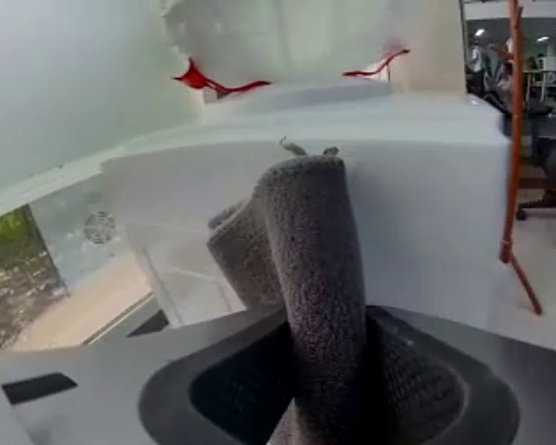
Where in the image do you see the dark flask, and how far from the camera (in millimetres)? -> No dark flask in view, so I can't say.
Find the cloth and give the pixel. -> (315, 297)
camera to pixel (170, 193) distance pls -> 181 millimeters.
